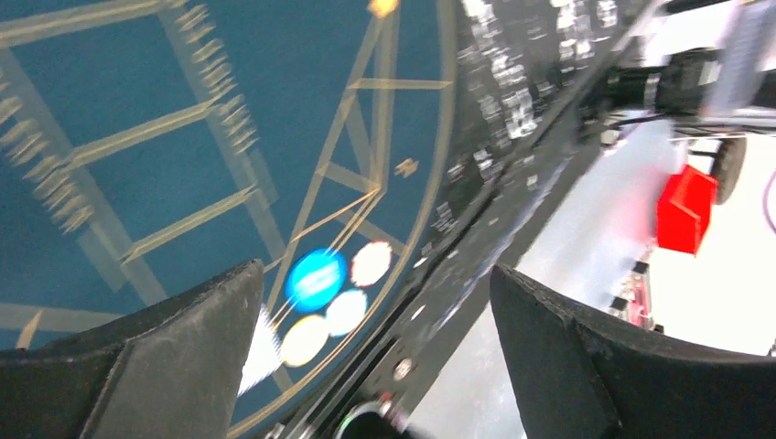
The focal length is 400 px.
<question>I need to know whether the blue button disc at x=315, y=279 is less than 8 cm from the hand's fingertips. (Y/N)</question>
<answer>N</answer>
